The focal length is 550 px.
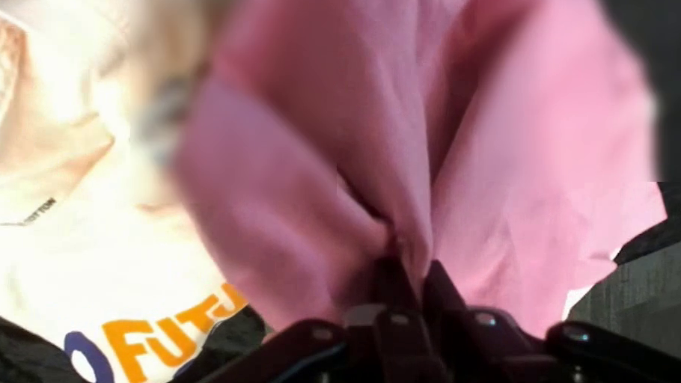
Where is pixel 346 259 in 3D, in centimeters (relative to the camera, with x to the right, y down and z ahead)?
(0.2, 2.0, 16.3)

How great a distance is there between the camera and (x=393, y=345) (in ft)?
0.371

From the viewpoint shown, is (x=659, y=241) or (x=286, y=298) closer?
(x=286, y=298)

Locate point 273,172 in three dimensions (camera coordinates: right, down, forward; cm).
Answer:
(-2.0, -0.6, 16.3)

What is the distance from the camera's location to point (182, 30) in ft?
0.607

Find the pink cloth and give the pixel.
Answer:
(369, 99)

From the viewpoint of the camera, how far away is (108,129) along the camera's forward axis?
0.193 metres

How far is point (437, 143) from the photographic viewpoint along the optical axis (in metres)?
0.199

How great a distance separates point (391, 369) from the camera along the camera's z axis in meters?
0.099

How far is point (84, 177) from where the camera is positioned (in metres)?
0.199

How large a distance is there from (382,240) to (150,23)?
0.330ft

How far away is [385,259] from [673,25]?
11.34 inches

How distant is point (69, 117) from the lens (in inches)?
7.24

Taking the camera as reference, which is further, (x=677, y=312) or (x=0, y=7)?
(x=677, y=312)

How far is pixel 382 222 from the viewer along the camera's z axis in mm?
164

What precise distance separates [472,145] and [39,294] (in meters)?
0.203

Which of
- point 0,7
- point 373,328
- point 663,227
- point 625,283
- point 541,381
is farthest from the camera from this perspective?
point 625,283
